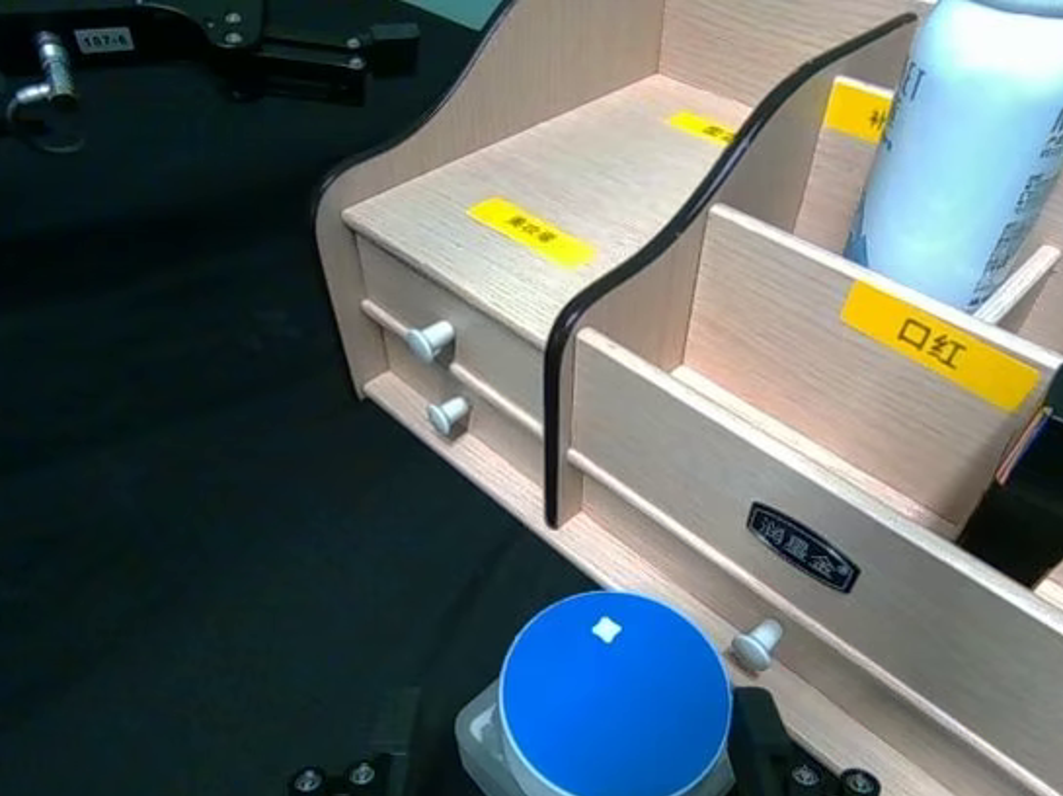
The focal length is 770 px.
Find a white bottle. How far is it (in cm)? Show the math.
Pixel: (984, 147)
Edges: (899, 86), (1061, 167)
Apparent size = √((1061 - 899)² + (167 - 86)²) = 181 px
True size ≈ 4.3 cm
Distance = focal length · true size / apparent size = 770 · 4.3 / 181 = 18.3 cm
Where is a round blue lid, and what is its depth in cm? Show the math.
Pixel: (605, 713)
Edges: (500, 700), (730, 700)
Apparent size = 730 - 500 = 230 px
True size ≈ 5.2 cm
Distance = focal length · true size / apparent size = 770 · 5.2 / 230 = 17.4 cm
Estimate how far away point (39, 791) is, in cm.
21.5
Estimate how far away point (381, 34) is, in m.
0.287
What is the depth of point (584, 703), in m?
0.175
